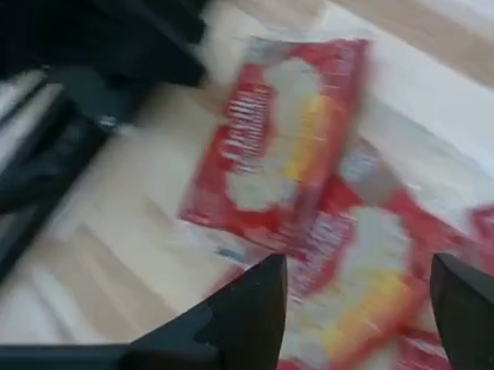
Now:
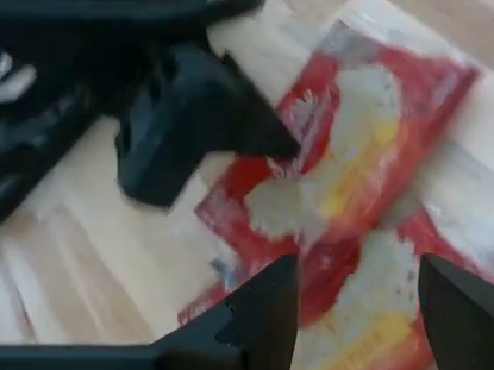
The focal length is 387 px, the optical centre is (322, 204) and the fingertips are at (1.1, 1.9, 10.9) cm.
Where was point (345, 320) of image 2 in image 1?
[348, 282]
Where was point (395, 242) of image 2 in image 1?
[383, 215]
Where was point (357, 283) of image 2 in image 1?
[355, 252]
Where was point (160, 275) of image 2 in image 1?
[180, 269]
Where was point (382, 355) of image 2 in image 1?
[383, 307]
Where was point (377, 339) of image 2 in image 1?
[378, 295]
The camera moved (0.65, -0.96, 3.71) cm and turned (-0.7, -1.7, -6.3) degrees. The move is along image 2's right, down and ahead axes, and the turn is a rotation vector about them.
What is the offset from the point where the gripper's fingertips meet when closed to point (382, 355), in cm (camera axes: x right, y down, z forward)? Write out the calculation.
In image 1: (383, 307)
Lens distortion: small
Without the rotation = (383, 307) rotated by (0.7, 1.7, 6.3) degrees = (383, 309)
Disparity in y = 309 − 355 = -46 px
Pixels from centre = 309 − 204 = 105 px
Depth = (focal length × move down − pixels from centre × move ahead) ÷ disparity = (387 × (-0.96) − 105 × 3.71) ÷ (-46) = (-371.52 − 389.55) ÷ (-46) = -761.07 ÷ (-46) = 16.5 cm
Right of the camera = (x − centre x) × depth ÷ focal length = (382 − 322) × 16.5 ÷ 387 = 2.6 cm
Down from the camera = (y − centre y) × depth ÷ focal length = (355 − 204) × 16.5 ÷ 387 = 6.4 cm
Offset = (right, down, depth) − fingertips = (2.6, 6.4, 16.5) − (1.1, 1.9, 10.9) = (1.5, 4.5, 5.6) cm
Between the fingers? no
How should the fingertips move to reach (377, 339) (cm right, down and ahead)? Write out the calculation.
In image 1: (378, 295)
Lens distortion: small
Without the rotation = (378, 295) rotated by (0.7, 1.7, 6.3) degrees = (379, 297)
Disparity in y = 297 − 339 = -42 px
Pixels from centre = 297 − 204 = 93 px
Depth = (focal length × move down − pixels from centre × move ahead) ÷ disparity = (387 × (-0.96) − 93 × 3.71) ÷ (-42) = (-371.52 − 345.03) ÷ (-42) = -716.55 ÷ (-42) = 17.1 cm
Right of the camera = (x − centre x) × depth ÷ focal length = (377 − 322) × 17.1 ÷ 387 = 2.4 cm
Down from the camera = (y − centre y) × depth ÷ focal length = (339 − 204) × 17.1 ÷ 387 = 6.0 cm
Offset = (right, down, depth) − fingertips = (2.4, 6.0, 17.1) − (1.1, 1.9, 10.9) = (1.3, 4.1, 6.2) cm
Between the fingers? no
